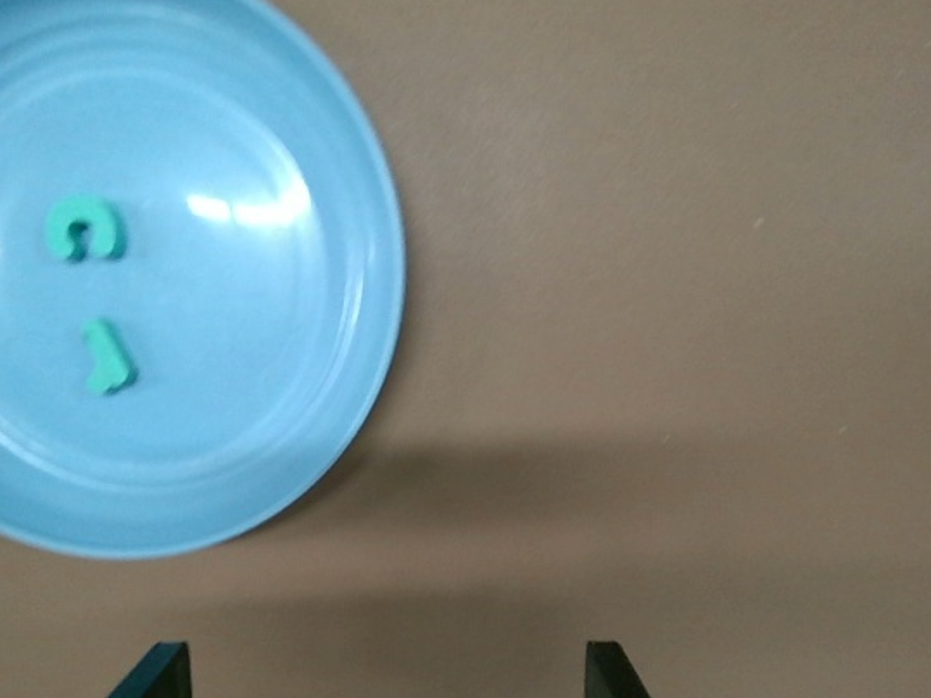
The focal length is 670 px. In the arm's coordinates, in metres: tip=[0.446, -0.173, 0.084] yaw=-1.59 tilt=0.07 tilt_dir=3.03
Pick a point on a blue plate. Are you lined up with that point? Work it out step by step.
Blue plate: pixel (246, 441)
Where the gripper would land: (406, 528)
Error right in the picture ≈ -0.058 m
Error up in the picture ≈ 0.036 m
Picture right, in the arm's axes = (cos(yaw), sin(yaw)) = (cos(-1.59), sin(-1.59)) = (-0.019, -1.000)
Picture up, in the arm's axes = (-sin(yaw), cos(yaw)) = (1.000, -0.019)
Move = error right × picture right + error up × picture up = -0.058 × (-0.019, -1.000) + 0.036 × (1.000, -0.019) = (0.037, 0.057) m
Target = tip + move = (0.446, -0.173) + (0.037, 0.057) = (0.483, -0.116) m
Length of the move = √(0.037² + 0.057²) = 0.068 m
Lined up (within 0.02 m)? 0.068 ≥ 0.02, so no
